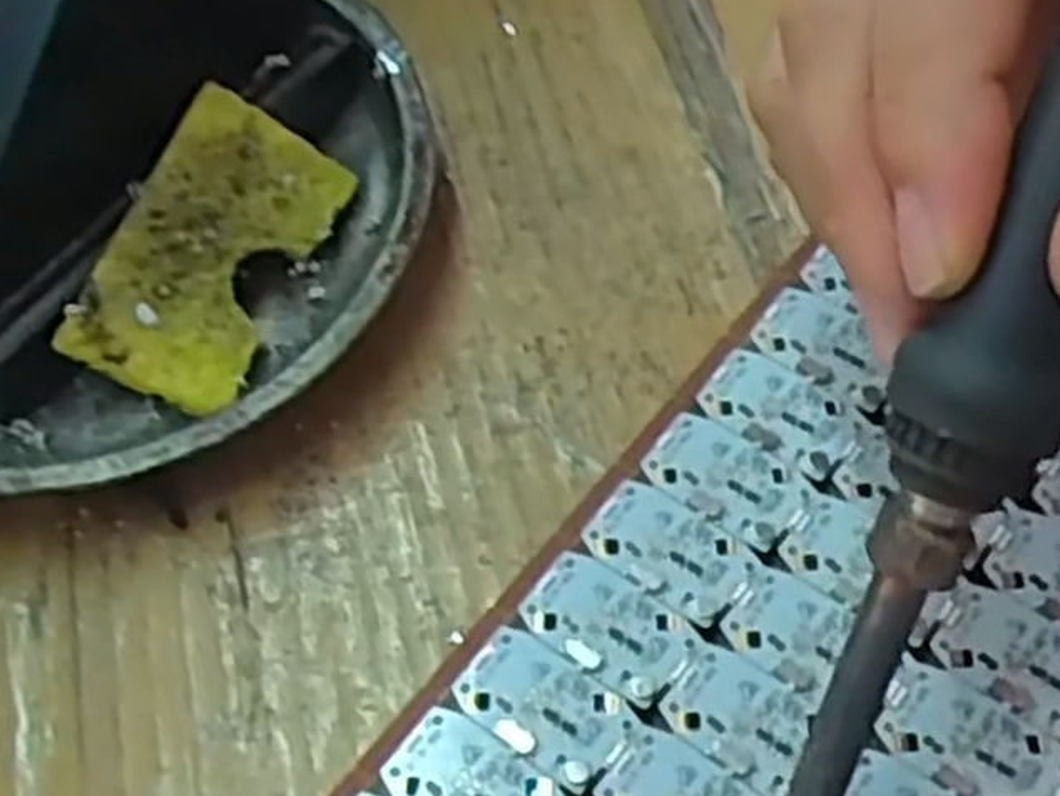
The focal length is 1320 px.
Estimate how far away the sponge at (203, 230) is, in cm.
25.5
